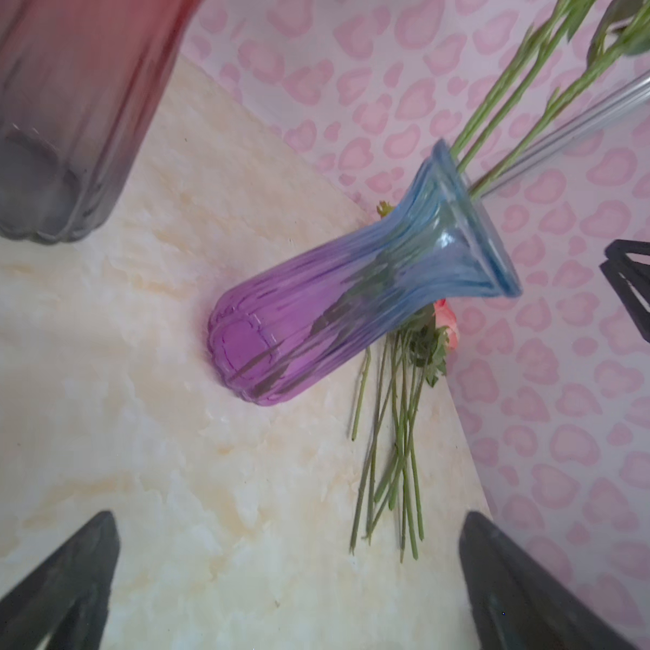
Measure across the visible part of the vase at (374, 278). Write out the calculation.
Real size ~ 21.4 cm
Opposite edges: (217, 369), (485, 214)
Size in pixels = sqrt((485 - 217)**2 + (369 - 214)**2) = 310 px
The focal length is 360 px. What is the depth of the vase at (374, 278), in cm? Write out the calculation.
Distance from the camera = focal length * real size / size in pixels = 360 * 21.4 / 310 = 24.9 cm
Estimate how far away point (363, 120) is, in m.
0.649
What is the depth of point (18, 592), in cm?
6.8
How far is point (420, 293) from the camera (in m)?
0.227
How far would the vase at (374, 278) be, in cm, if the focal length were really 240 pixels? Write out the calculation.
Distance from the camera = focal length * real size / size in pixels = 240 * 21.4 / 310 = 16.6 cm
